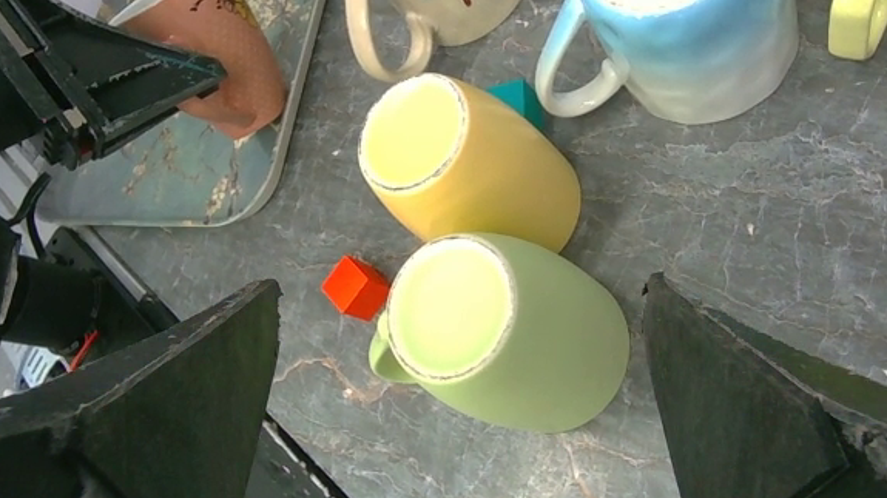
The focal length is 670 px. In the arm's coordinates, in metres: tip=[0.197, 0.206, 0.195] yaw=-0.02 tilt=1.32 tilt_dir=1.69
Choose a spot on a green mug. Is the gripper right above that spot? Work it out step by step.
Green mug: at (505, 330)
Going straight down, the gripper lands at: (663, 395)
Error right in the image ≈ -0.030 m
Error up in the image ≈ 0.011 m
Image right, in the arm's axes = (cos(yaw), sin(yaw)) = (cos(-0.02), sin(-0.02)) = (1.000, -0.020)
Image up, in the arm's axes = (-sin(yaw), cos(yaw)) = (0.020, 1.000)
Move = error right × image right + error up × image up = -0.030 × (1.000, -0.020) + 0.011 × (0.020, 1.000) = (-0.030, 0.012) m
Target = tip + move = (0.197, 0.206) + (-0.030, 0.012) = (0.167, 0.218) m
Length of the move = √((-0.030)² + 0.012²) = 0.032 m
Lined up (within 0.02 m)? 0.032 ≥ 0.02, so no
